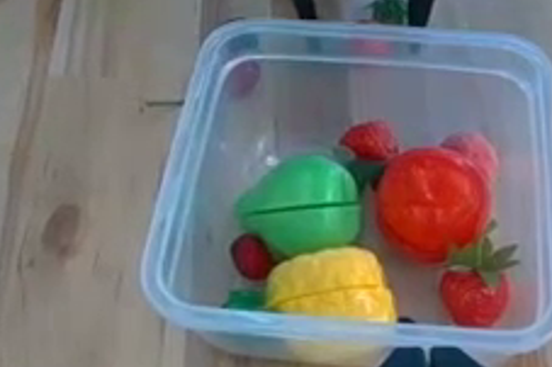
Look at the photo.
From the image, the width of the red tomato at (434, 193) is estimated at 53 millimeters.
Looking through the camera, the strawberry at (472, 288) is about 361 millimeters away.
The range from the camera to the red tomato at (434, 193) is 364 millimeters.
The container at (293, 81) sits 406 millimeters from the camera.
